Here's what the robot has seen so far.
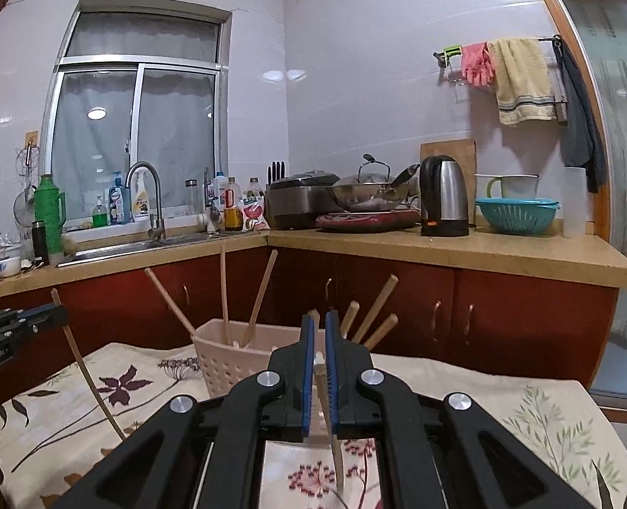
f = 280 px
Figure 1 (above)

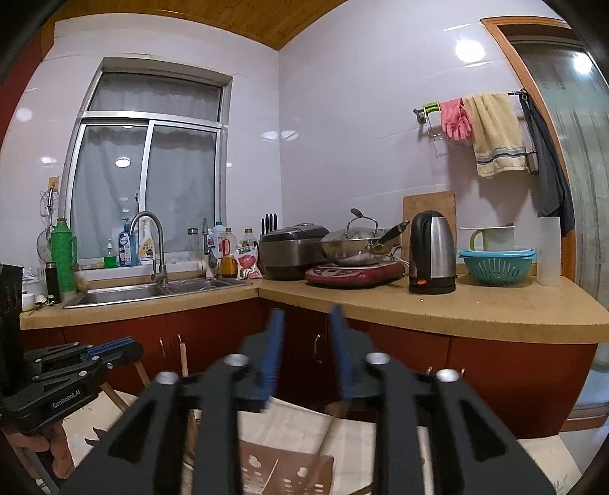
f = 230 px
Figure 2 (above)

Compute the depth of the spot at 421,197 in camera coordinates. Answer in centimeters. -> 92.8 centimeters
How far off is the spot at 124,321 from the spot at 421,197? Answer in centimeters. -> 125.0 centimeters
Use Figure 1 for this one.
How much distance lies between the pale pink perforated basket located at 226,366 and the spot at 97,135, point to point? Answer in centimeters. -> 162.6 centimeters
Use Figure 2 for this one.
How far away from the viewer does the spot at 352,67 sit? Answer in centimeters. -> 110.9 centimeters
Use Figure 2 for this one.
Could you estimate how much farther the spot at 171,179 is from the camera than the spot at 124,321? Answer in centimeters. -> 78.1 centimeters
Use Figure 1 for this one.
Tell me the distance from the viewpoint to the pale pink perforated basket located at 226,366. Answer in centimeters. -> 30.5 centimeters
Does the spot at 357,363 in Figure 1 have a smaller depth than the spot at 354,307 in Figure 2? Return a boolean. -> true
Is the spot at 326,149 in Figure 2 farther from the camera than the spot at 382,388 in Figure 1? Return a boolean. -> true
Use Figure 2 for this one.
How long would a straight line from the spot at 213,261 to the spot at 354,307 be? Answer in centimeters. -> 91.6 centimeters
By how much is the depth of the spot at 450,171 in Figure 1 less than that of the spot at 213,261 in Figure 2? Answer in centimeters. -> 53.5 centimeters
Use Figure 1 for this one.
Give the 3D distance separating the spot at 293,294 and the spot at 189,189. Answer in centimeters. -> 93.2 centimeters
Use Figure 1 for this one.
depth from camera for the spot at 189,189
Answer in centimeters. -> 145.8 centimeters
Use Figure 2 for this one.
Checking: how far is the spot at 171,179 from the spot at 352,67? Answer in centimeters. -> 141.4 centimeters
